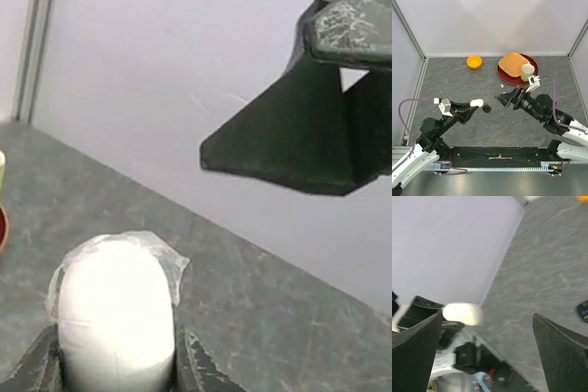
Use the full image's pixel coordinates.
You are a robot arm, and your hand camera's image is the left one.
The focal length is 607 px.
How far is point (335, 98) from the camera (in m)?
0.29
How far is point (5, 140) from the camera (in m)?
0.93
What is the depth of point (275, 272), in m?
0.80
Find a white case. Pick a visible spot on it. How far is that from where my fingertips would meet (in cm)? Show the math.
Where the fingertips would meet: at (123, 342), depth ~ 14.9 cm
White case: at (116, 318), depth ~ 12.4 cm
Ahead = object depth - fingertip depth = 12.4 - 14.9 = -2.5 cm
Right of the fingertips ~ -0.1 cm
Down from the fingertips ~ -0.8 cm
Distance = sqrt(ahead**2 + right**2 + down**2) = sqrt((-2.5)**2 + (-0.1)**2 + (-0.8)**2) = 2.6 cm
